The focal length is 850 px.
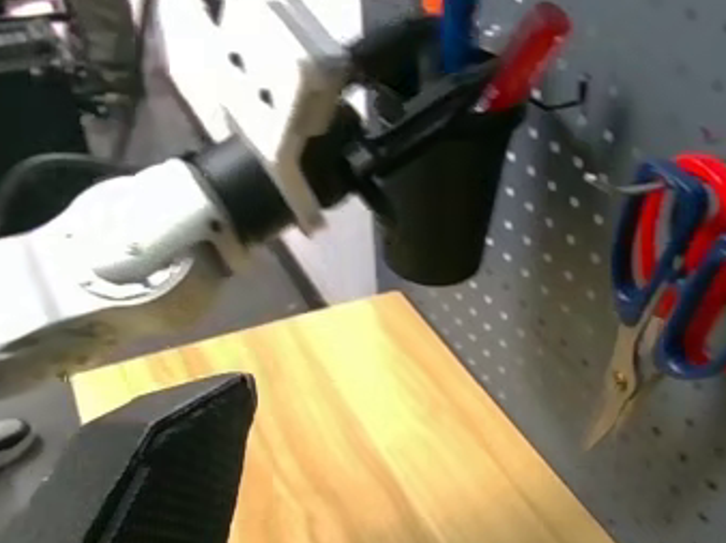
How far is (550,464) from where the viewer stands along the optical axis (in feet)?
1.948

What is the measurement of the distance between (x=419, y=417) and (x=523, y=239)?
18.2cm

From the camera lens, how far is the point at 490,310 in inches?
24.83

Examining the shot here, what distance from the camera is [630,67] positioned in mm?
387

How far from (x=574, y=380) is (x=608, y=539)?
0.356 ft

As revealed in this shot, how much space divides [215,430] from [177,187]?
0.275m

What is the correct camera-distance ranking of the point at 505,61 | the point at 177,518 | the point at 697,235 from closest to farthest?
the point at 177,518 < the point at 697,235 < the point at 505,61

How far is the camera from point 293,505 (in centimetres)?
58.5

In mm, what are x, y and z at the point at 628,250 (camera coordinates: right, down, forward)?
(119, -10, 369)

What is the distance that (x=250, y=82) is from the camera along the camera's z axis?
345 mm

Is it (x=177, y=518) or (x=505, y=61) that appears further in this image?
(x=505, y=61)

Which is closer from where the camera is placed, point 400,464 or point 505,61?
point 505,61

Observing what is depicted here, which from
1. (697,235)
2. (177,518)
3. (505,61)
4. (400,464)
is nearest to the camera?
(177,518)

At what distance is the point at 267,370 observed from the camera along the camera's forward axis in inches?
28.49

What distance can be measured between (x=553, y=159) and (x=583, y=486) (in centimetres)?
22.6

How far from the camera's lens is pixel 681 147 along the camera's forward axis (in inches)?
14.40

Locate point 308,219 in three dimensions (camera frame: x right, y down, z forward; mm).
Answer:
(-22, -22, 371)

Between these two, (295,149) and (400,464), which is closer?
(295,149)

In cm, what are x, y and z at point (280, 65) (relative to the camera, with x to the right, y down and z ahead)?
(-3.0, -7.6, 33.0)

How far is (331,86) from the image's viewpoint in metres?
0.334

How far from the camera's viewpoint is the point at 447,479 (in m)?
0.590

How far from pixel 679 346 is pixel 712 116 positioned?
0.317ft

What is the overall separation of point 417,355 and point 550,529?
0.221m
